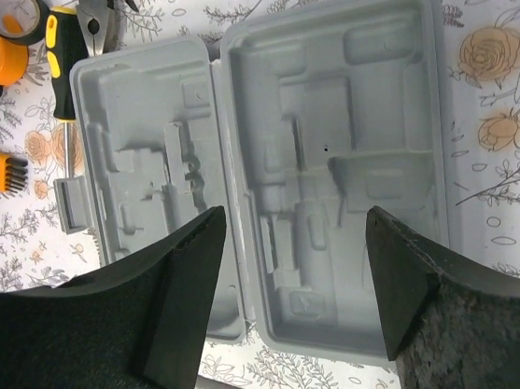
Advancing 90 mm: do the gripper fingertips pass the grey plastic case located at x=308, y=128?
Yep
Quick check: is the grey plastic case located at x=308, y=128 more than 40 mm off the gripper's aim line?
Nope
